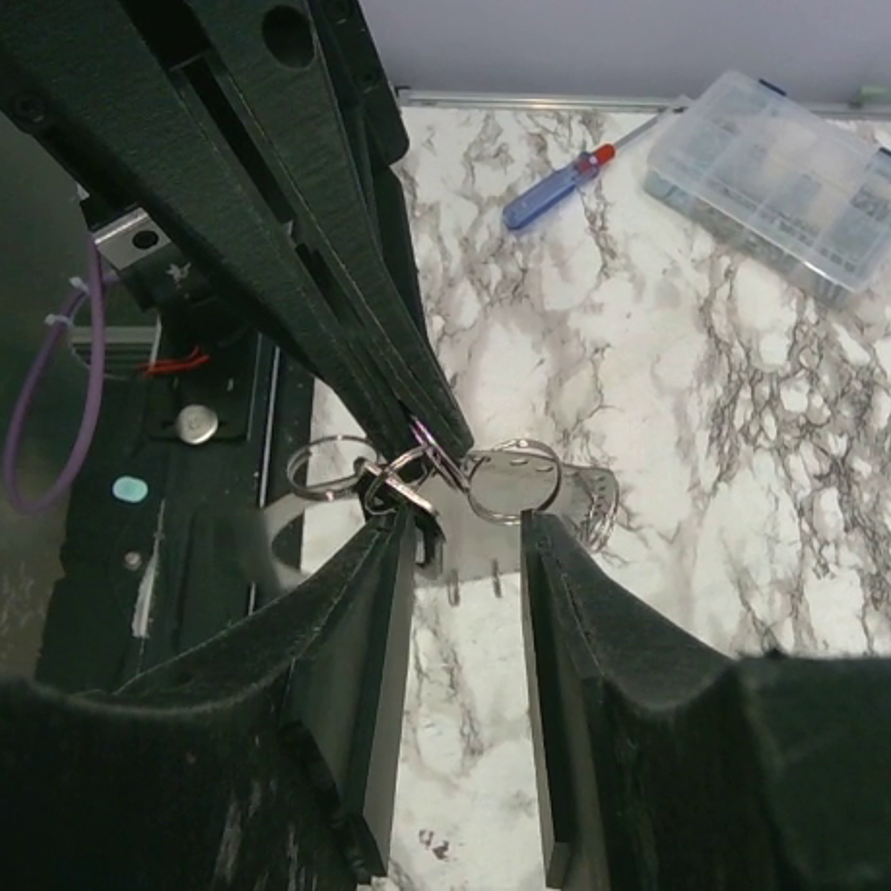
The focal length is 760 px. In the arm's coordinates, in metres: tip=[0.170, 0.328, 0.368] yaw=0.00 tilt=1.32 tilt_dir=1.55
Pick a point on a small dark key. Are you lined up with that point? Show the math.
Small dark key: pixel (389, 488)
Spot straight below the gripper: (443, 712)
Gap right in the picture ≈ -0.015 m
Gap up in the picture ≈ 0.009 m
Picture right, in the arm's axes = (cos(yaw), sin(yaw)) = (cos(0.00), sin(0.00)) = (1.000, 0.000)
Picture up, in the arm's axes = (-sin(yaw), cos(yaw)) = (0.000, 1.000)
Move = gap right × picture right + gap up × picture up = -0.015 × (1.000, 0.000) + 0.009 × (0.000, 1.000) = (-0.015, 0.009) m
New position = tip + move = (0.170, 0.328) + (-0.015, 0.009) = (0.155, 0.337) m
Length of the move = √((-0.015)² + 0.009²) = 0.017 m
Lined up (within 0.02 m)? 0.017 < 0.02, so yes
